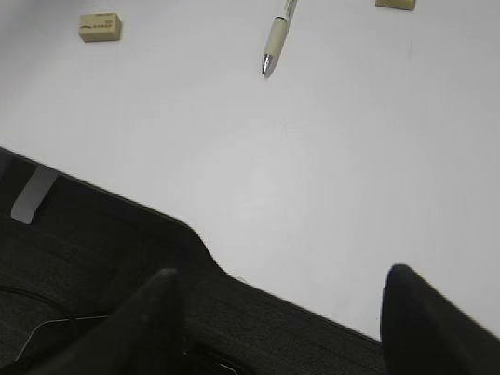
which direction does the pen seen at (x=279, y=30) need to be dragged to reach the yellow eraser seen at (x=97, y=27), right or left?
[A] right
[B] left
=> [B]
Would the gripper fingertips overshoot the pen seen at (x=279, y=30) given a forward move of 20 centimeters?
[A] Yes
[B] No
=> [B]
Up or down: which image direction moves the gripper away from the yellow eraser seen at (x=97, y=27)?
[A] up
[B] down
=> [B]
